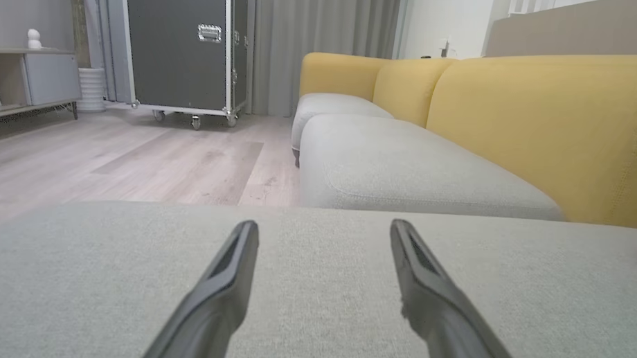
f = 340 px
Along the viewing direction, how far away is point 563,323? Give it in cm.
27.0 cm
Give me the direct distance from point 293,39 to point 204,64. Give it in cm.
132.5 cm
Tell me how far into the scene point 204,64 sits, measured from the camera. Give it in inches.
97.7 in
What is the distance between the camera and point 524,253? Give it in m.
0.382 m
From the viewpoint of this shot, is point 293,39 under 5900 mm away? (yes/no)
yes
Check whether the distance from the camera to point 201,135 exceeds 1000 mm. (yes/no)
yes
